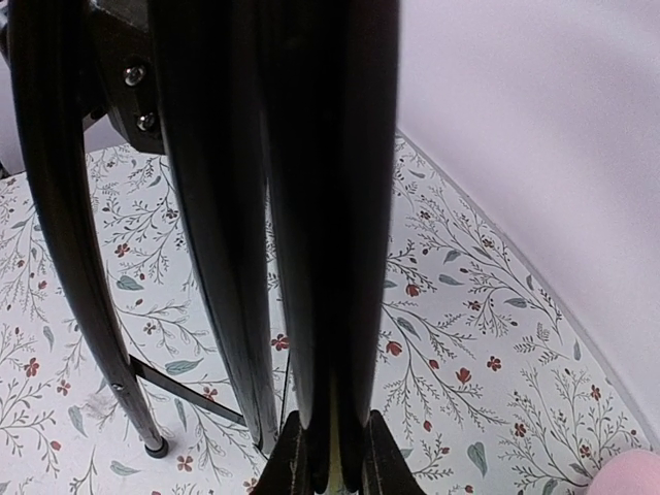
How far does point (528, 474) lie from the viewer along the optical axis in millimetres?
238

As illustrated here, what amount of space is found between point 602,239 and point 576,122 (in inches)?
5.65

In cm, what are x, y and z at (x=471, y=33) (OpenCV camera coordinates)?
(20.6, -31.2, 42.3)

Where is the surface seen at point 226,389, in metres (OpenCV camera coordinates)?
(-0.088, 0.120, 0.268)

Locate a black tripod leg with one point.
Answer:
[330, 259]

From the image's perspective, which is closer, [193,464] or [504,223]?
[193,464]

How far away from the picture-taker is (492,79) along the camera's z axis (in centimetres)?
42.1

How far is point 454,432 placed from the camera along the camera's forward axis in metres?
0.266

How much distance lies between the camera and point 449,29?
0.456 meters

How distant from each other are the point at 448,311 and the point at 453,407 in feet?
0.345

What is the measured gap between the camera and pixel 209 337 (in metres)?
0.297

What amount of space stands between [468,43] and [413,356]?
0.441m

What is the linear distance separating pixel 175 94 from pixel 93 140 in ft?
1.948

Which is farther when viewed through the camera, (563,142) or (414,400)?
(563,142)

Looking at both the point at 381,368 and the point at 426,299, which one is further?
the point at 426,299

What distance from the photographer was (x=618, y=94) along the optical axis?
0.271 meters

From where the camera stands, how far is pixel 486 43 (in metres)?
0.408

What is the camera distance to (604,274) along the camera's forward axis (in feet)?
1.111
